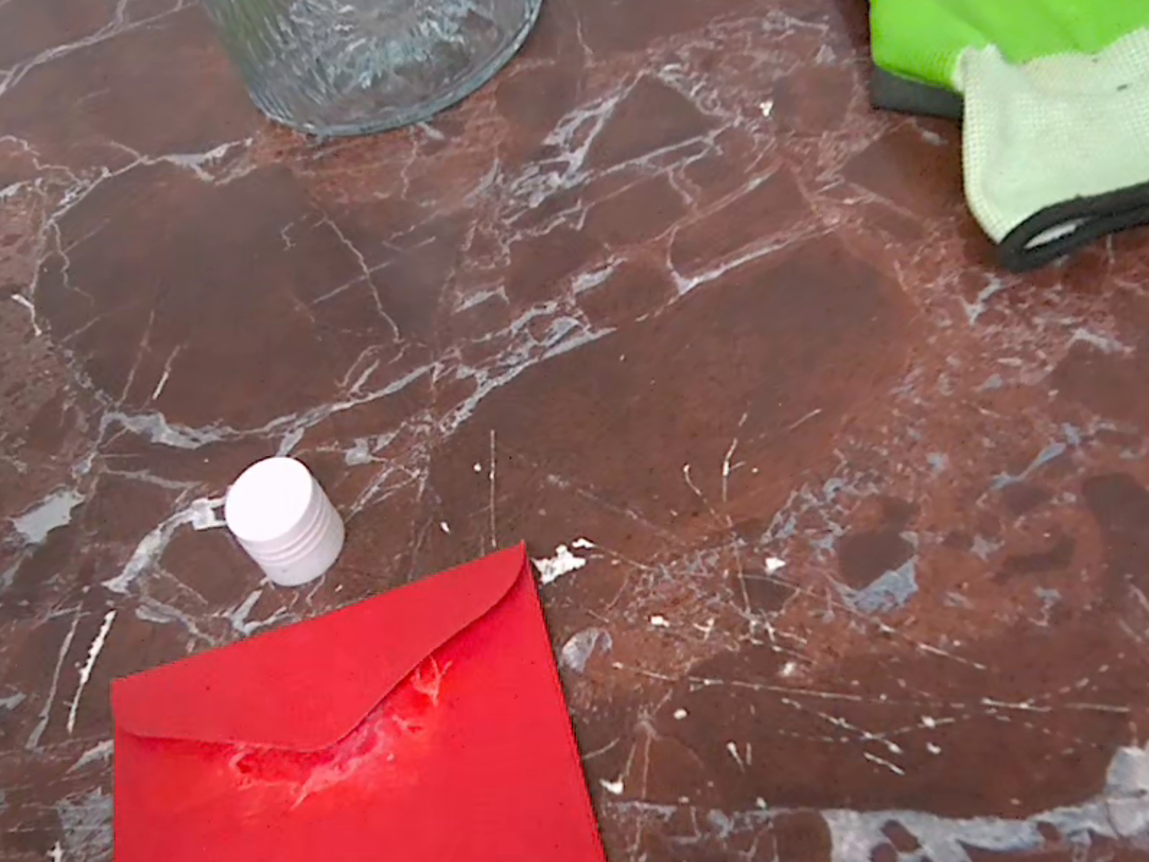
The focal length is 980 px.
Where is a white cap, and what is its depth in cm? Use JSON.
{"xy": [282, 517], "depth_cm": 24.2}
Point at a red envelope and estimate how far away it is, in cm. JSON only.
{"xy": [358, 848], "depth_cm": 21.2}
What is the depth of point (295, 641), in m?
0.244
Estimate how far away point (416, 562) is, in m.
0.253
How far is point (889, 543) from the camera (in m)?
0.228
